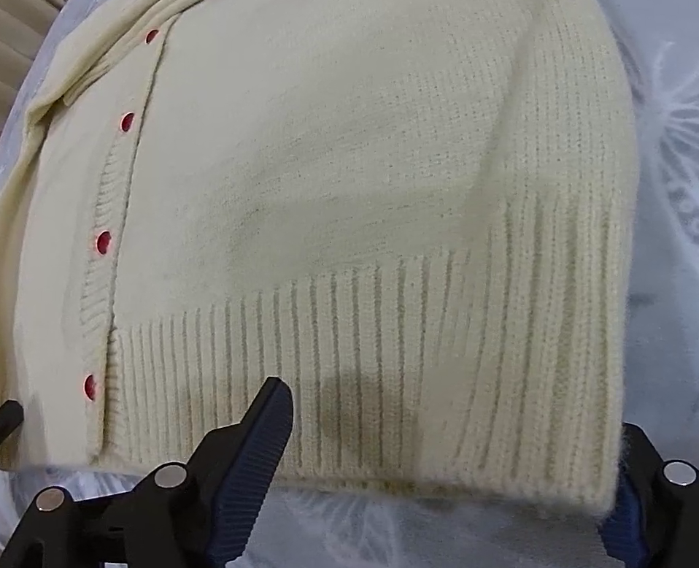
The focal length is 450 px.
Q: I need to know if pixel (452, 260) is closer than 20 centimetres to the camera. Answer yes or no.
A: yes
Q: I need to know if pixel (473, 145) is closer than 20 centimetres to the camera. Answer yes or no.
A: yes
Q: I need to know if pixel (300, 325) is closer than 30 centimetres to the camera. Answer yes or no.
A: yes
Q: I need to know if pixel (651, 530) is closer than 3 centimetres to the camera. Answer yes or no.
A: no
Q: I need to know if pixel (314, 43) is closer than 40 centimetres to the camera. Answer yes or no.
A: yes
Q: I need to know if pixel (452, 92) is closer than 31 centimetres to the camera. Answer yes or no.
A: yes
